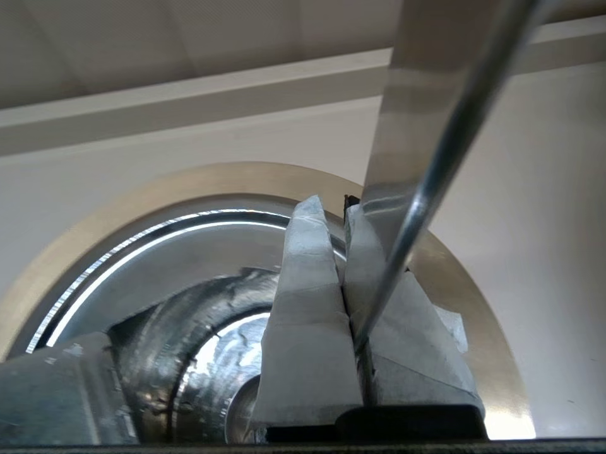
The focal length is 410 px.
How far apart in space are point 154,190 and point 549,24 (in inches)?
11.74

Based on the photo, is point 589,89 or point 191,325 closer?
point 191,325

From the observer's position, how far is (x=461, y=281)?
0.233m

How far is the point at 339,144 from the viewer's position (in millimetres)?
280

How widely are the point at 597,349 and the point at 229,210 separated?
8.71 inches

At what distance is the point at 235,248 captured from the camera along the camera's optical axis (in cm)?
24.8

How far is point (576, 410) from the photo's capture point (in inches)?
7.95

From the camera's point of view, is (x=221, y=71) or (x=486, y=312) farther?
(x=221, y=71)

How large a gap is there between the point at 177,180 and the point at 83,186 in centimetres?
6.7

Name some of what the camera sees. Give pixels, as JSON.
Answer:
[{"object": "ring", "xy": [89, 221]}, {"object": "handle", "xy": [423, 94]}]

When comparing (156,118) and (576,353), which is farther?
(156,118)

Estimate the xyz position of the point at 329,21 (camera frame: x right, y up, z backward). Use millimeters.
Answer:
(17, 134, -263)

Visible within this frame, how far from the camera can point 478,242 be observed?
0.246 m

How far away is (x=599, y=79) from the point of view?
0.971 feet

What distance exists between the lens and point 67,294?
0.238 metres

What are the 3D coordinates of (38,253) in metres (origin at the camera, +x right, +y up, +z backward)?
(-0.166, -0.017, -0.255)

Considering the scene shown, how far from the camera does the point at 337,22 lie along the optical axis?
265 mm

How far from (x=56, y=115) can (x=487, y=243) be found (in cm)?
28.9
